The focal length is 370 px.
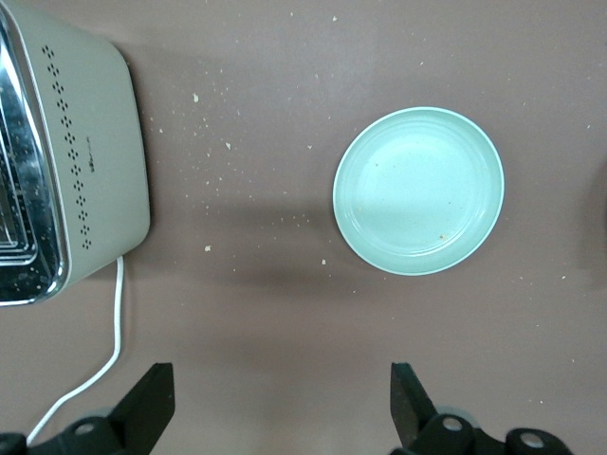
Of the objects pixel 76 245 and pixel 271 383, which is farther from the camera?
pixel 271 383

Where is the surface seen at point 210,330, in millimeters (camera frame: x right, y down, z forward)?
(-135, 138, 511)

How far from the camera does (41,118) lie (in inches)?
10.87

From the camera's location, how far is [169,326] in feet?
1.679

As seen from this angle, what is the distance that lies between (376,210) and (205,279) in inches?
9.50

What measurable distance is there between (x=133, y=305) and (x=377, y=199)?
36.0 cm

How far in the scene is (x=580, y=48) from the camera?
0.406 metres

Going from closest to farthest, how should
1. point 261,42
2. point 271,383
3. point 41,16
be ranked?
point 41,16
point 261,42
point 271,383

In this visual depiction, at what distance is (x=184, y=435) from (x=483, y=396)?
0.451 metres

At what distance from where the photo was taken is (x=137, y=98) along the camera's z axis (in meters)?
0.433

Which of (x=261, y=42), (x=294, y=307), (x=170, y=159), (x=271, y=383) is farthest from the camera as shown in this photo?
(x=271, y=383)

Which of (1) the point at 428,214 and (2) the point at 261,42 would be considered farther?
(1) the point at 428,214

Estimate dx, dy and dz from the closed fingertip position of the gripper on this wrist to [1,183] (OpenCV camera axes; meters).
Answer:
(-0.223, -0.099, 0.115)

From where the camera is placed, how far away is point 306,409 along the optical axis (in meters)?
0.542

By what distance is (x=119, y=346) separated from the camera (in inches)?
20.21

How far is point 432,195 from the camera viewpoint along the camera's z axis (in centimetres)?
45.0

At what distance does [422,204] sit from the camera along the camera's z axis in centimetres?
45.3

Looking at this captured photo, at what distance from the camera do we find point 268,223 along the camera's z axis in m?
0.469

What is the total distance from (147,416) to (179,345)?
42.4 centimetres

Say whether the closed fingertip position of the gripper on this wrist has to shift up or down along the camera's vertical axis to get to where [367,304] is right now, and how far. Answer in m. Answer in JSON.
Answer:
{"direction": "down", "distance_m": 0.036}

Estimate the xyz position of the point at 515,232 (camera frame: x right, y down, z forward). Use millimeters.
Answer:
(265, 1, 463)

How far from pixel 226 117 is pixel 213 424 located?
447 millimetres

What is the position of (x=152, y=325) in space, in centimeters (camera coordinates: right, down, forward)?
(-21.6, 13.1, 51.2)

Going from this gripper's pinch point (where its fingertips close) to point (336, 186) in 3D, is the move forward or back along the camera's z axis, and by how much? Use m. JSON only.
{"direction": "forward", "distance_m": 0.266}

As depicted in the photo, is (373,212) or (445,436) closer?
(445,436)

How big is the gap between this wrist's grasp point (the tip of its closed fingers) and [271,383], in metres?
0.402

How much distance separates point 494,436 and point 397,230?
0.361 m
